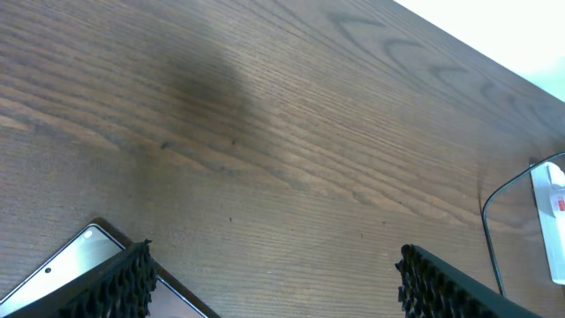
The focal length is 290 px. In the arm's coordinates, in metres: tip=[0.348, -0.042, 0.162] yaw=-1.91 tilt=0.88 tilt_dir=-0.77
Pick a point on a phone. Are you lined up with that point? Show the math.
Phone: at (93, 246)
Where the gripper would land, going straight down: (191, 256)
Offset right in the picture ≈ -0.071 m
Offset up in the picture ≈ 0.006 m
Picture right, in the arm's axes = (cos(yaw), sin(yaw)) = (cos(-1.91), sin(-1.91)) = (-0.333, -0.943)
Picture up, in the arm's axes = (-sin(yaw), cos(yaw)) = (0.943, -0.333)
Move = offset right × picture right + offset up × picture up = -0.071 × (-0.333, -0.943) + 0.006 × (0.943, -0.333) = (0.029, 0.065) m
New position = tip + move = (0.348, -0.042) + (0.029, 0.065) = (0.377, 0.023) m
Length of the move = √(0.029² + 0.065²) = 0.071 m
Lined up (within 0.02 m)? 0.071 ≥ 0.02, so no
